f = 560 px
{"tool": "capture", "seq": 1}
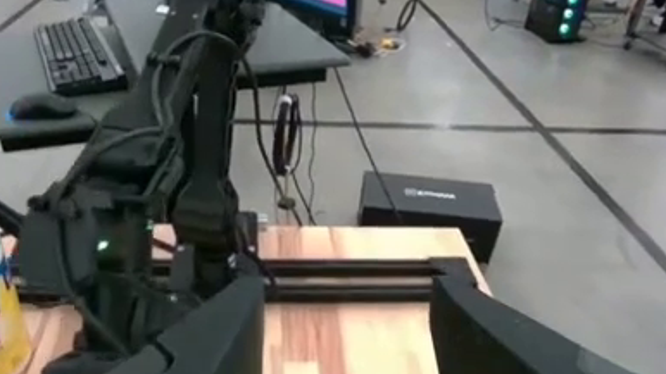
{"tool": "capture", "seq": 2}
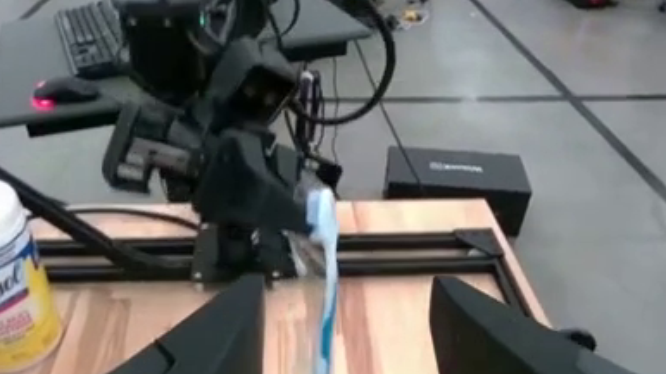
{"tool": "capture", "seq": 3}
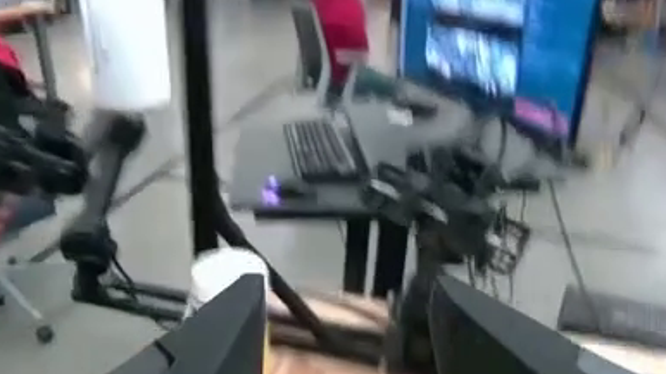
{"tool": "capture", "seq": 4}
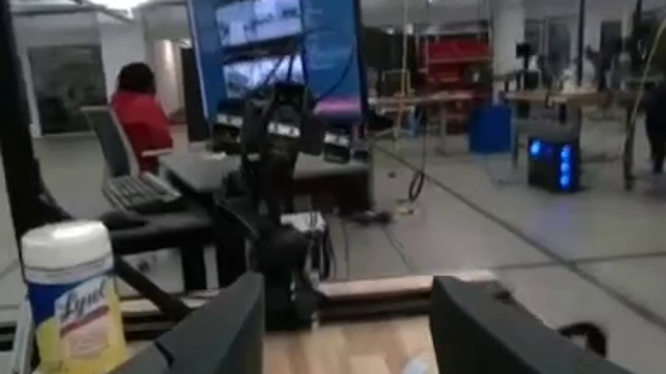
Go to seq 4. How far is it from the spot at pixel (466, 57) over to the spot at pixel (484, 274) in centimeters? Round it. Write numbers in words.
Five hundred twenty-eight centimetres
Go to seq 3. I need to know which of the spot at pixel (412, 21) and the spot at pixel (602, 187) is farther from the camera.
The spot at pixel (602, 187)
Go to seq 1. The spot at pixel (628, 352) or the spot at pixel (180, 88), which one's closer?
The spot at pixel (180, 88)
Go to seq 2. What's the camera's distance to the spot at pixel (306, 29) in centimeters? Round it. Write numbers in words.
One hundred twenty-one centimetres
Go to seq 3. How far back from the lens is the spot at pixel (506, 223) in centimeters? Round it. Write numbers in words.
Sixty centimetres
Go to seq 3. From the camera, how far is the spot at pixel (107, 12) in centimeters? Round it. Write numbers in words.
Four hundred seventeen centimetres
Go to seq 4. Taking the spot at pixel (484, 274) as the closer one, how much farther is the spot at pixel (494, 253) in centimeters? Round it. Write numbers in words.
Two hundred sixty-five centimetres
